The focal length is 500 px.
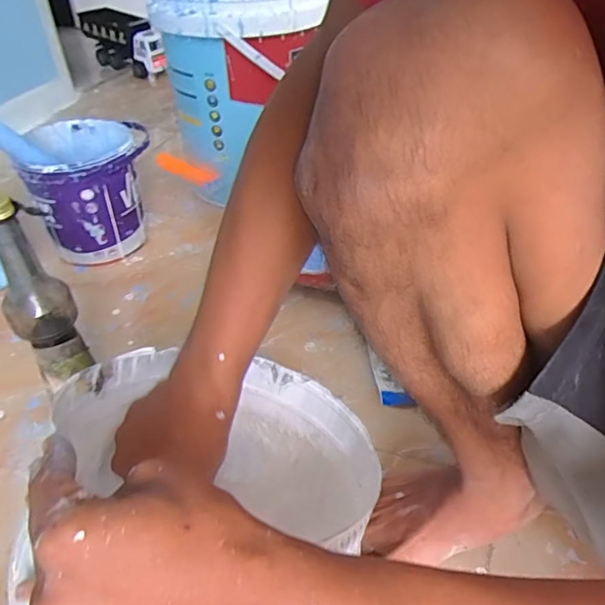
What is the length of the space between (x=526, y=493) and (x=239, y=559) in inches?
12.78

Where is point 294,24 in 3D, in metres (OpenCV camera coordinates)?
(-0.013, -0.440, 0.797)

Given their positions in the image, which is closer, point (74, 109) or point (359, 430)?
point (359, 430)

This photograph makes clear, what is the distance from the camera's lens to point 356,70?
0.666 ft

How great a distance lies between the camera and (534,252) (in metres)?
0.234

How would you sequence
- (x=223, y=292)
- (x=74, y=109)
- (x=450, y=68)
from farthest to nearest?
(x=74, y=109) > (x=223, y=292) > (x=450, y=68)

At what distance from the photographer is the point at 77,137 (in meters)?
0.897

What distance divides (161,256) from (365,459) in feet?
2.021

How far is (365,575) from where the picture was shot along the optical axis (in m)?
0.212

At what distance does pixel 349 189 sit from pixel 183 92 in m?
0.812

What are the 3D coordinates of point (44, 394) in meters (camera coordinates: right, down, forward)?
(-0.337, 0.121, 0.657)

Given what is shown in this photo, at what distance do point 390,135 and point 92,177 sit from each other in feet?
2.271

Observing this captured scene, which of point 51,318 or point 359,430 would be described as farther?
point 51,318

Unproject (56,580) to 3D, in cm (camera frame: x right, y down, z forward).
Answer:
(-10.0, 11.3, 20.5)

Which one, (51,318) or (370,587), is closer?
(370,587)

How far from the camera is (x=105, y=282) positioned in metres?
0.844

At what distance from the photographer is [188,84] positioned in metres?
0.885

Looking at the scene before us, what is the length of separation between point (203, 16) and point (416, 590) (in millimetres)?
820

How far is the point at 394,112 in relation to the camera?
19.0cm

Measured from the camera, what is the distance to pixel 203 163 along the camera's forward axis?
96.4 cm

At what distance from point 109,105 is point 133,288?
101.9 cm

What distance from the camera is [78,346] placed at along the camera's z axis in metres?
0.569

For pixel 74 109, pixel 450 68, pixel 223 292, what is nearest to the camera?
pixel 450 68
